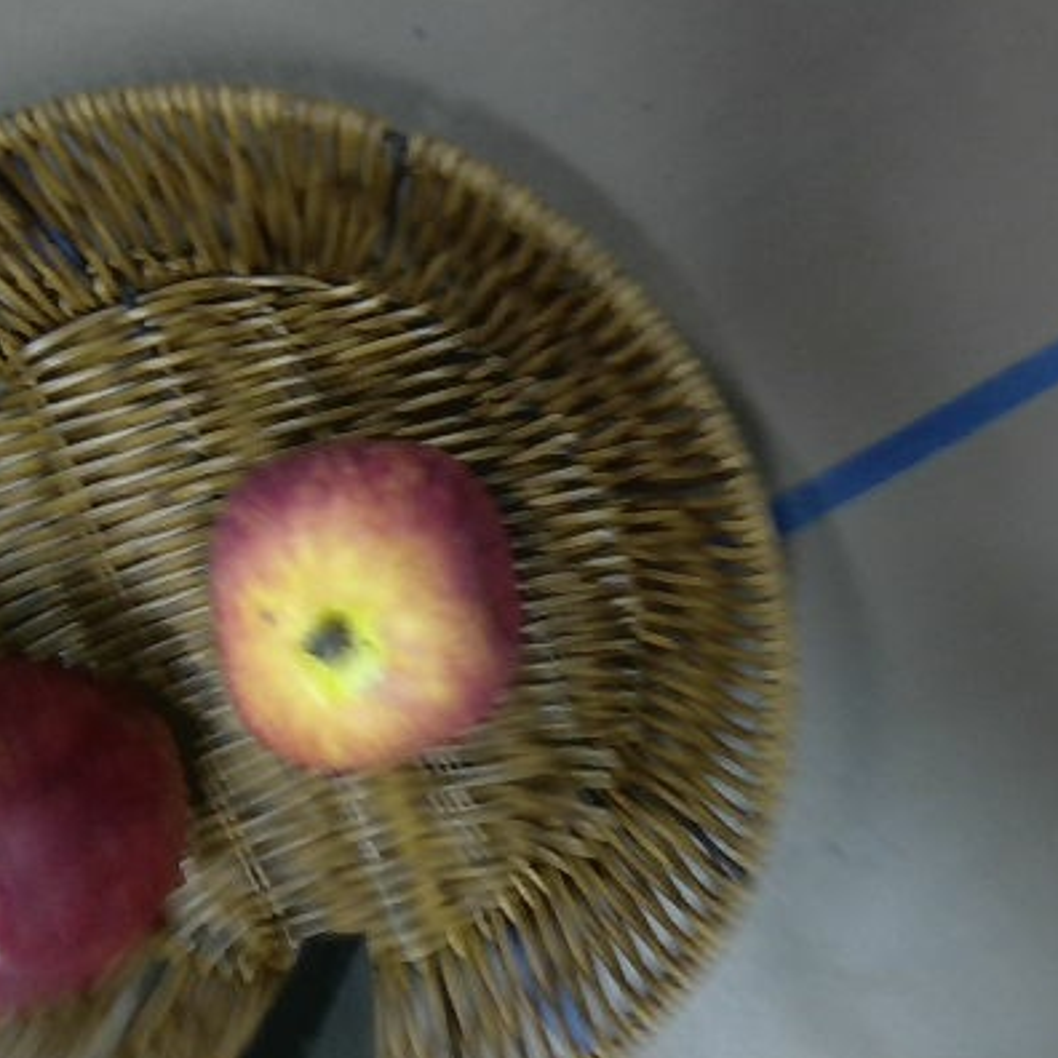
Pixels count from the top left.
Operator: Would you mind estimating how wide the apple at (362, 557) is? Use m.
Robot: Close to 0.061 metres.
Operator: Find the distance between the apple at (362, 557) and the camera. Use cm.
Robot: Roughly 23.8 centimetres from the viewpoint.
